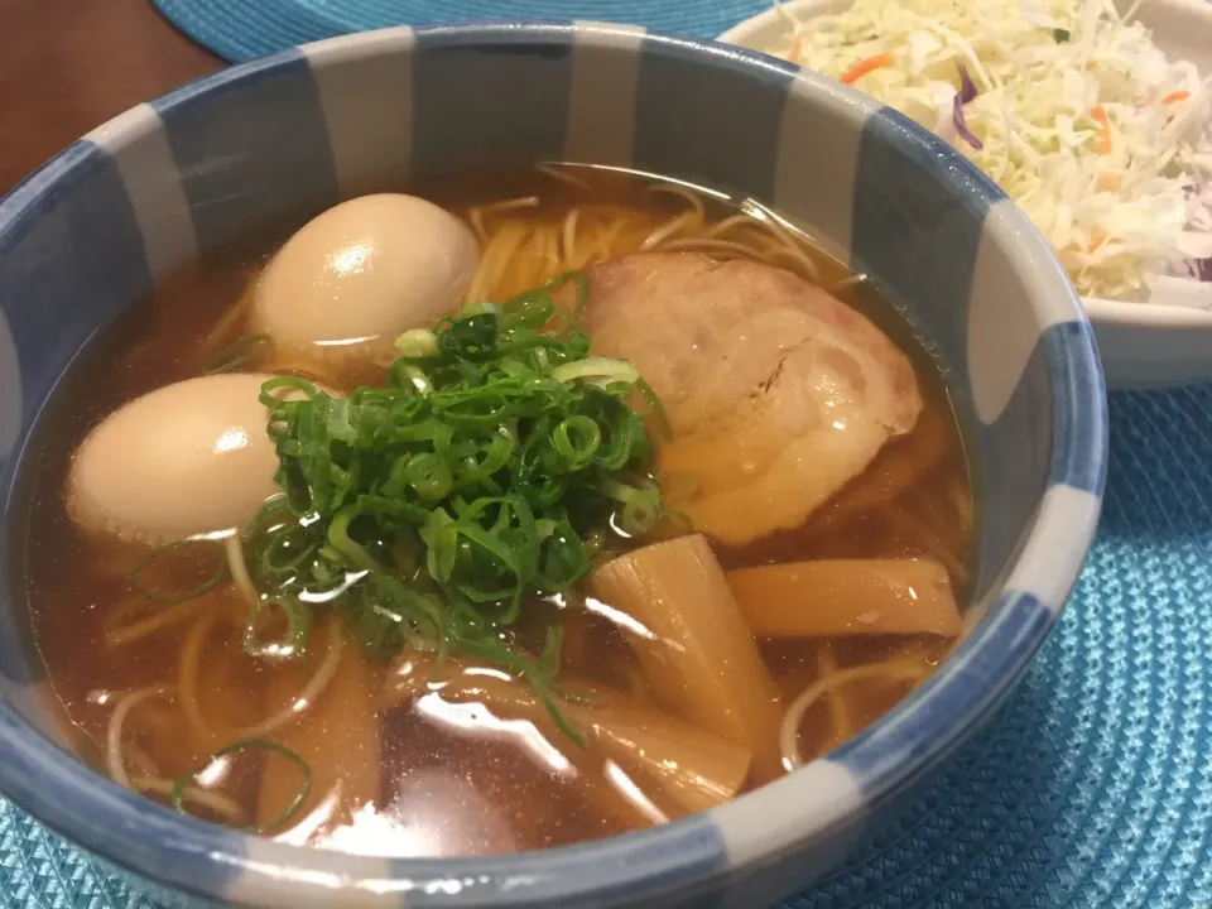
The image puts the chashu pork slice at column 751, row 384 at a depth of 13.3 in.
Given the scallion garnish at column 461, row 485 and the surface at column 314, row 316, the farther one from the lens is the surface at column 314, row 316.
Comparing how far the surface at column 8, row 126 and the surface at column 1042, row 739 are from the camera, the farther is the surface at column 8, row 126.
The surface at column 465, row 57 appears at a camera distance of 13.8 in.
